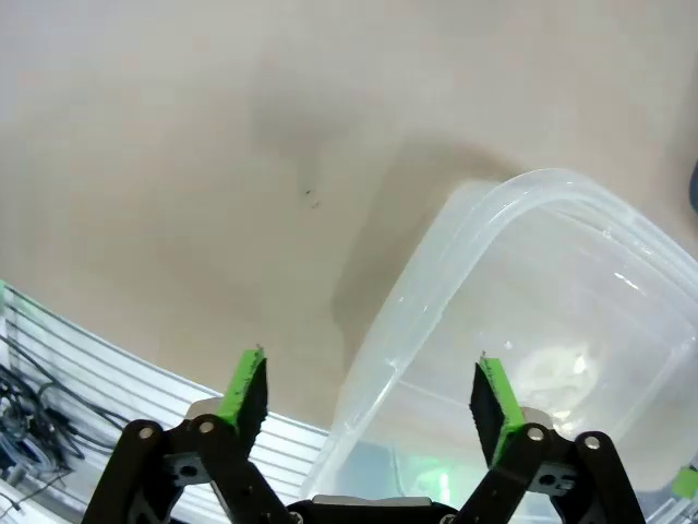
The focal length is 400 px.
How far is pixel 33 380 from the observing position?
1.434 feet

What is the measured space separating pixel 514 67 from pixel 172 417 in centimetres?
51.9

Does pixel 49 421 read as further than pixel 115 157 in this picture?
Yes

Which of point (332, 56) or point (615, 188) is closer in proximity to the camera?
point (332, 56)

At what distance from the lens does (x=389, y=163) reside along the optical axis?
0.203 metres

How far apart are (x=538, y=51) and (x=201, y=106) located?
187 millimetres

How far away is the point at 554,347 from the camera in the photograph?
0.248 m

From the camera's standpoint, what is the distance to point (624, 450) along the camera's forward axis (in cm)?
29.9

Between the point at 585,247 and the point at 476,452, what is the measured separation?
0.594 ft

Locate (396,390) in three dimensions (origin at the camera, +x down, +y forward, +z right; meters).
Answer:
(0.083, 0.258, 0.032)

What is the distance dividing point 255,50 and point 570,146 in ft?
0.599

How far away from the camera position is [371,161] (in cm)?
20.3

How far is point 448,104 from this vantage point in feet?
0.625

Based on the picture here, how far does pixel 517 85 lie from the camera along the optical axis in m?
0.186

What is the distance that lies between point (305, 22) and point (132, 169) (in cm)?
12.7

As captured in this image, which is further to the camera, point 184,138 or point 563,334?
point 563,334

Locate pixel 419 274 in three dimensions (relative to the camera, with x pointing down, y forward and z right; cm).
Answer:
(0.4, 22.7, 4.1)

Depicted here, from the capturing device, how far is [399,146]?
199mm

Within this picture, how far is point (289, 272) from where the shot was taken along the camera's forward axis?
0.226 metres

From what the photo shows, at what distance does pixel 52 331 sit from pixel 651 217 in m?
0.635

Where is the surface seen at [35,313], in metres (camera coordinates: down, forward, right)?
(0.061, 0.400, -0.411)
